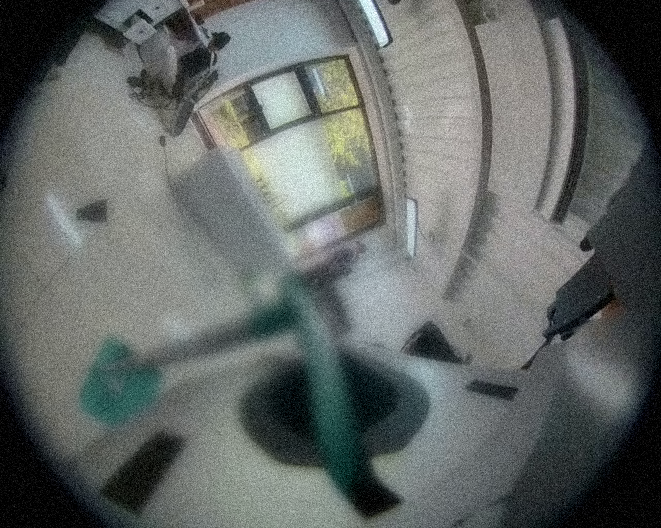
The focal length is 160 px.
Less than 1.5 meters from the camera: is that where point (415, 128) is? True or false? false
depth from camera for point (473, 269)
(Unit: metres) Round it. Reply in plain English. Close to 3.3 meters.
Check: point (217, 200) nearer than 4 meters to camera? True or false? true
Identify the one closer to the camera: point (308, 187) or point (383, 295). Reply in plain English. Point (308, 187), I think.
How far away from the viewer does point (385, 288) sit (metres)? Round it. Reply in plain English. Roughly 5.7 meters from the viewpoint.
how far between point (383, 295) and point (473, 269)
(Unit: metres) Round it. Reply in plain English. It's about 3.1 meters.
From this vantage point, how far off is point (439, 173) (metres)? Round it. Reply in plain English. 3.0 meters.
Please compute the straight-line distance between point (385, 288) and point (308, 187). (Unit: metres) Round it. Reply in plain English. Around 4.4 meters, point to point.
